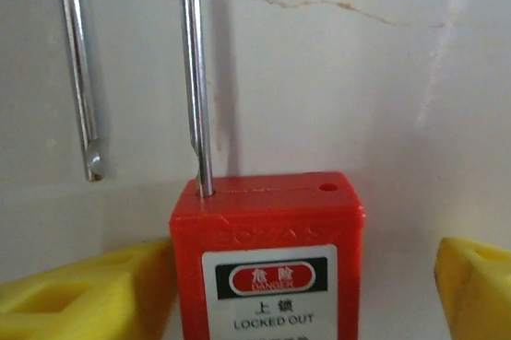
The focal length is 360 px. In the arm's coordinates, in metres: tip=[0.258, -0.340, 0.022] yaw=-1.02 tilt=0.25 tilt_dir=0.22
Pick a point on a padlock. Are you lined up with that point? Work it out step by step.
Padlock: pixel (267, 272)
Going straight down, the gripper lands at: (301, 258)
Gap right in the picture ≈ -0.009 m
Gap up in the picture ≈ 0.009 m (measured parallel to the ground, though from here the point appears below the landing spot)
Picture right, in the arm's axes = (cos(yaw), sin(yaw)) = (cos(-1.02), sin(-1.02)) = (0.523, -0.852)
Picture up, in the arm's axes = (-sin(yaw), cos(yaw)) = (0.852, 0.523)
Move = gap right * picture right + gap up * picture up = -0.009 * (0.523, -0.852) + 0.009 * (0.852, 0.523) = (0.003, 0.012) m
Goal = tip + move = (0.258, -0.340) + (0.003, 0.012) = (0.261, -0.328) m
Length of the move = sqrt(0.003^2 + 0.012^2) = 0.012 m
Lined up (within 0.02 m)? 0.012 < 0.02, so yes
